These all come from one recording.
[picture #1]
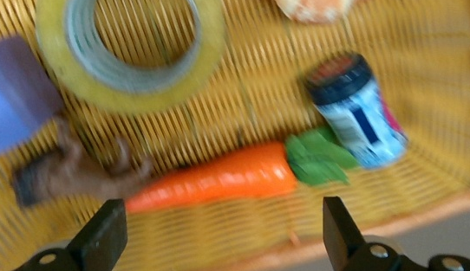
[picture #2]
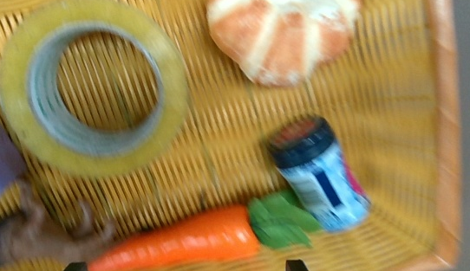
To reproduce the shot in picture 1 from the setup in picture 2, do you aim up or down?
down

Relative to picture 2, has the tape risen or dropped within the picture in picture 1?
risen

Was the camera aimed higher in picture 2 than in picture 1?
yes

